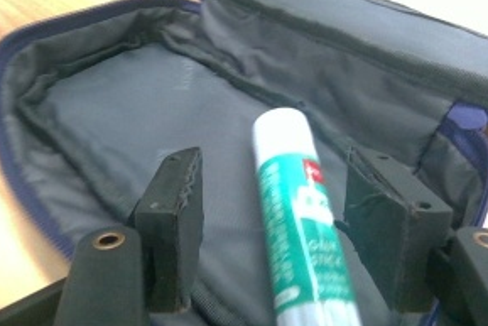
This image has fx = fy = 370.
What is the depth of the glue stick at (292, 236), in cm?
12.3
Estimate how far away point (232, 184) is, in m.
0.16
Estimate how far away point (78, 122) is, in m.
0.18
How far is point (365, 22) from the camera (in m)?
0.19
